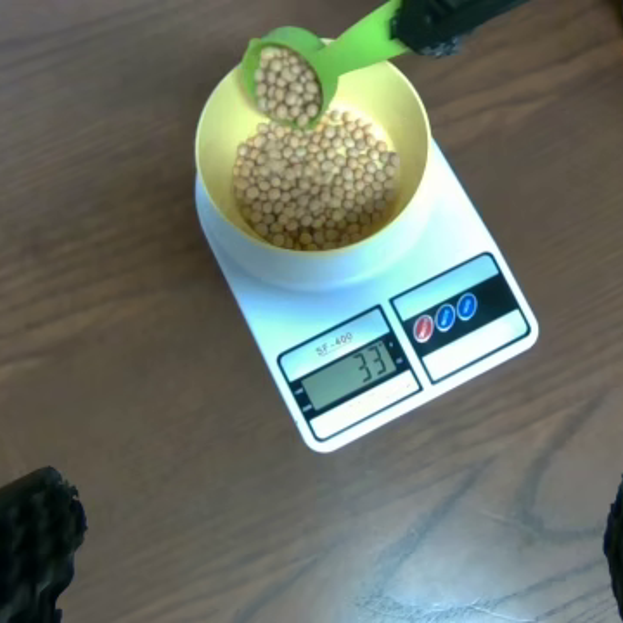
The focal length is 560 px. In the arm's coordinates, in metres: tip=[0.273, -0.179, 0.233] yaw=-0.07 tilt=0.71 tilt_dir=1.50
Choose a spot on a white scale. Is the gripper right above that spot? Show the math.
White scale: pixel (381, 343)
Spot straight below the gripper: (348, 474)
Offset right in the picture ≈ 0.019 m
Offset up in the picture ≈ 0.074 m
Picture right, in the arm's axes = (cos(yaw), sin(yaw)) = (cos(-0.07), sin(-0.07)) = (0.998, -0.070)
Picture up, in the arm's axes = (-sin(yaw), cos(yaw)) = (0.070, 0.998)
Move = offset right × picture right + offset up × picture up = 0.019 × (0.998, -0.070) + 0.074 × (0.070, 0.998) = (0.024, 0.073) m
Goal = tip + move = (0.273, -0.179) + (0.024, 0.073) = (0.297, -0.106) m
Distance to move = √(0.024² + 0.073²) = 0.077 m
Lined up (within 0.02 m)? 0.077 ≥ 0.02, so no
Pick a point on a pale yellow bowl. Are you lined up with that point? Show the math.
Pale yellow bowl: pixel (376, 94)
Spot straight below the gripper: (348, 474)
Offset right in the picture ≈ 0.015 m
Offset up in the picture ≈ 0.205 m
Picture right, in the arm's axes = (cos(yaw), sin(yaw)) = (cos(-0.07), sin(-0.07)) = (0.998, -0.070)
Picture up, in the arm's axes = (-sin(yaw), cos(yaw)) = (0.070, 0.998)
Move = offset right × picture right + offset up × picture up = 0.015 × (0.998, -0.070) + 0.205 × (0.070, 0.998) = (0.029, 0.204) m
Goal = tip + move = (0.273, -0.179) + (0.029, 0.204) = (0.302, 0.025) m
Distance to move = √(0.029² + 0.204²) = 0.206 m
Lined up (within 0.02 m)? 0.206 ≥ 0.02, so no
